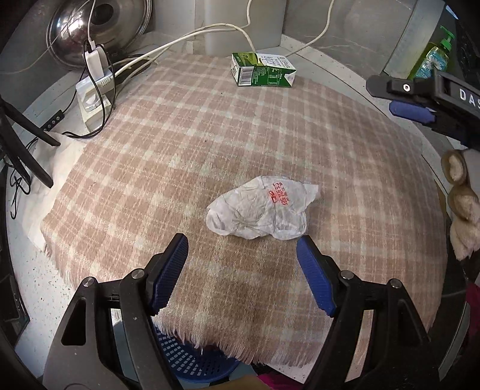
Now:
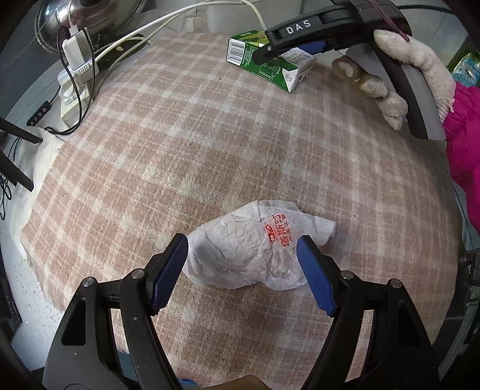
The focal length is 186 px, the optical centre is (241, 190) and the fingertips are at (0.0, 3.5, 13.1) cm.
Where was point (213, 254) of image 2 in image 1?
[232, 213]
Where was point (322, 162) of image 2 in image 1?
[305, 150]
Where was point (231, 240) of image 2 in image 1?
[245, 203]
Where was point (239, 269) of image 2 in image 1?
[253, 225]
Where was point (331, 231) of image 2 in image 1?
[317, 192]
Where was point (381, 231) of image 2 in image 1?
[360, 198]
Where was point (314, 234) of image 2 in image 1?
[305, 194]
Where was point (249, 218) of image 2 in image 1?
[256, 186]
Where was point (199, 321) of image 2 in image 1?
[223, 274]
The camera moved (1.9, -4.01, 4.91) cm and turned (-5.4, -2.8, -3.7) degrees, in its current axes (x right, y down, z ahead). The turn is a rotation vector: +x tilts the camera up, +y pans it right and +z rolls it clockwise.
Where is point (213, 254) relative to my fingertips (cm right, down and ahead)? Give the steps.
In image 1: (232, 213)
Lens distortion: small
With the camera's turn undone = (232, 213) rotated by (5.4, 2.8, 3.7) degrees = (240, 195)
Shift in y = 195 - 254 = -59 px
Pixels from centre = 195 - 190 = 5 px
Depth = (focal length * move down - pixels from centre * move ahead) / shift = (186 * (-4.01) - 5 * 4.91) / (-59) = (-745.86 - 24.55) / (-59) = -770.41 / (-59) = 13.1 cm
Right of the camera: about -2.0 cm
Down from the camera: about 4.8 cm
Offset = (right, down, depth) - fingertips = (-2.0, 4.8, 13.1) - (0.0, 3.5, 13.1) = (-2.0, 1.3, 0.0) cm
Between the fingers? maybe
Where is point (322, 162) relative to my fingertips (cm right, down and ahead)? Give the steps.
In image 1: (305, 150)
Lens distortion: small
With the camera's turn undone = (305, 150) rotated by (5.4, 2.8, 3.7) degrees = (320, 135)
Shift in y = 135 - 162 = -27 px
Pixels from centre = 135 - 190 = -55 px
Depth = (focal length * move down - pixels from centre * move ahead) / shift = (186 * (-4.01) - (-55) * 4.91) / (-27) = (-745.86 - (-270.05)) / (-27) = -475.81 / (-27) = 17.6 cm
Right of the camera: about 8.3 cm
Down from the camera: about -2.8 cm
Offset = (right, down, depth) - fingertips = (8.3, -2.8, 17.6) - (0.0, 3.5, 13.1) = (8.3, -6.3, 4.5) cm
Between the fingers? no
